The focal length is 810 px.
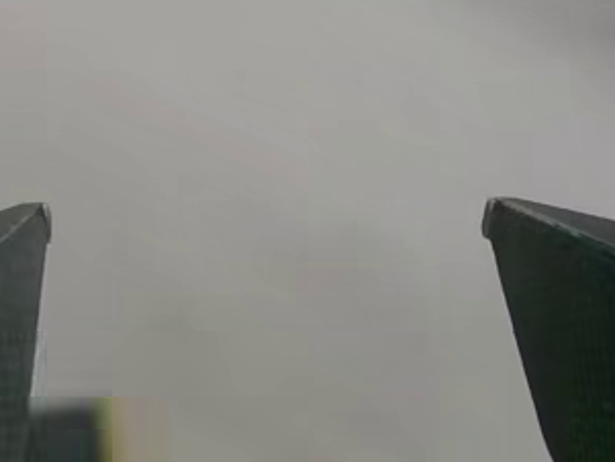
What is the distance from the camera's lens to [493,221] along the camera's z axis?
0.106 m

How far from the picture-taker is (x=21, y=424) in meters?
0.081

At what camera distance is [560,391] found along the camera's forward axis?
0.089 metres

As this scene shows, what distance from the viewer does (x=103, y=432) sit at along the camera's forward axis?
127 millimetres

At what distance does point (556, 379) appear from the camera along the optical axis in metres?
0.091

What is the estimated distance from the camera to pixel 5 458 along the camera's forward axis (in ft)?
0.244
